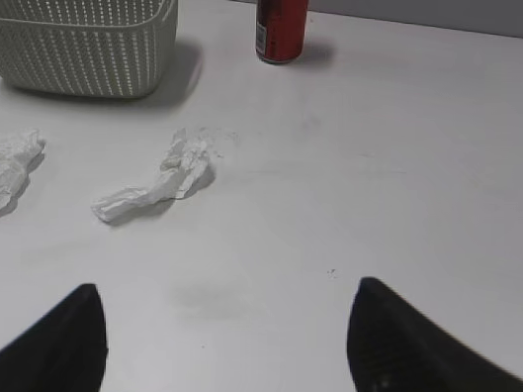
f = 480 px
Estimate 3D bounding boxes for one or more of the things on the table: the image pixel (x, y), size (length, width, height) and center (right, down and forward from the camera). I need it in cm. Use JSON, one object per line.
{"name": "crumpled white tissue", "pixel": [188, 158], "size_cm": [13.4, 5.1, 2.5], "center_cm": [-8.6, -1.8, 43.4]}

